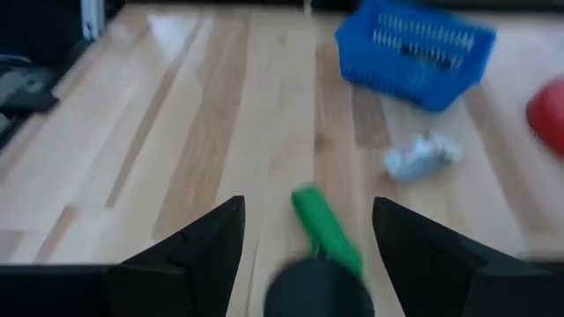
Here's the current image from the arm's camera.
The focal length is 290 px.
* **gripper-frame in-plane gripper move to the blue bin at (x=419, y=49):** 16.9 centimetres right / 6.0 centimetres up
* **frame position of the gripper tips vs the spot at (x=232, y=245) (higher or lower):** higher
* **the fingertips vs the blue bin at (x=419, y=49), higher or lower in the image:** lower
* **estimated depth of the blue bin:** 37.2 centimetres
